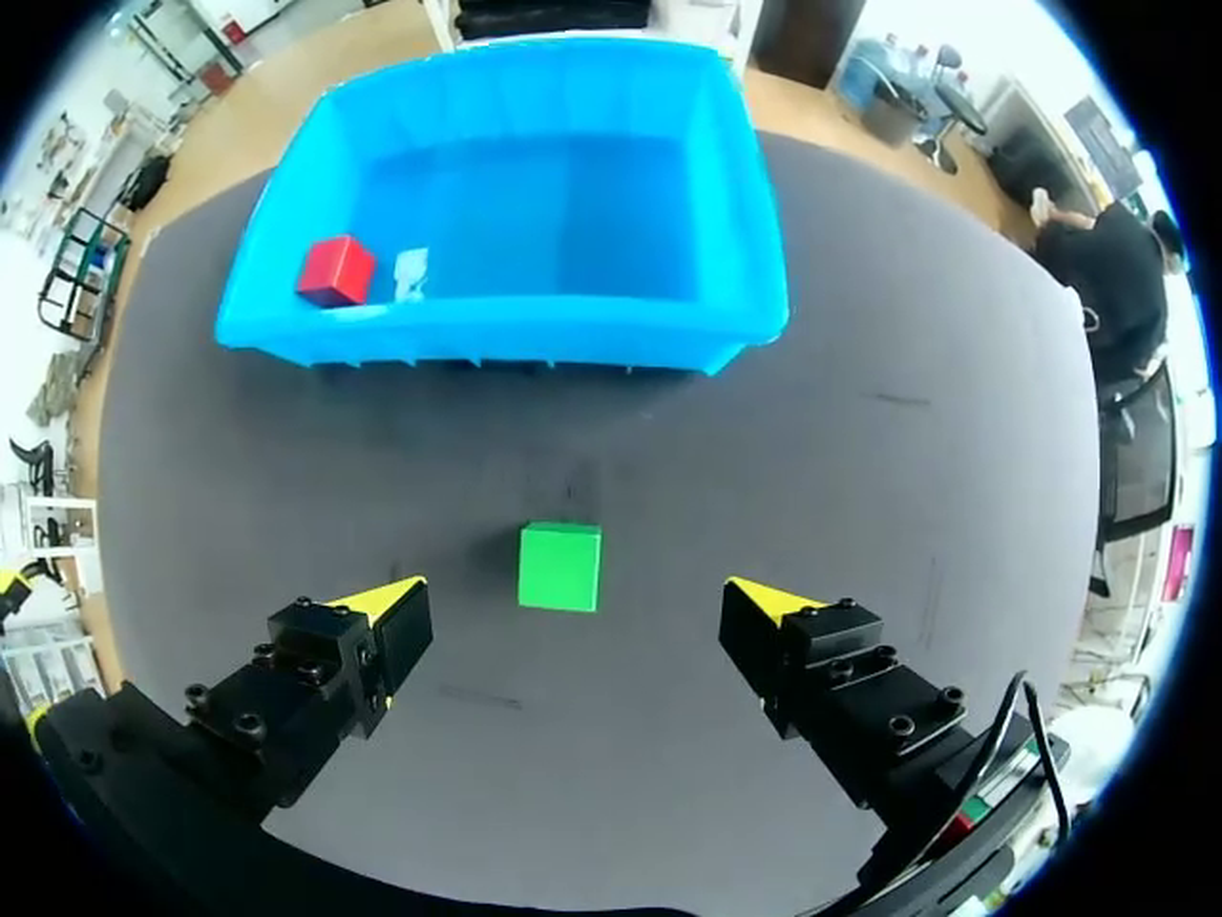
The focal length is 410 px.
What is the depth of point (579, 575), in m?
0.143
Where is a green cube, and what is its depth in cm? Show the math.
Position in the image: (558, 566)
Opposite edges: (518, 565), (600, 569)
Size in pixels = sqrt((600 - 518)^2 + (569 - 565)^2) = 82 px
True size: about 3.0 cm
Distance = focal length * true size / size in pixels = 410 * 3.0 / 82 = 15.0 cm
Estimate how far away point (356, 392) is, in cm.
18.0
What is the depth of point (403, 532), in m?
0.175
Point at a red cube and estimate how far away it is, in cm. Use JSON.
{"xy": [335, 268], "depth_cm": 15.5}
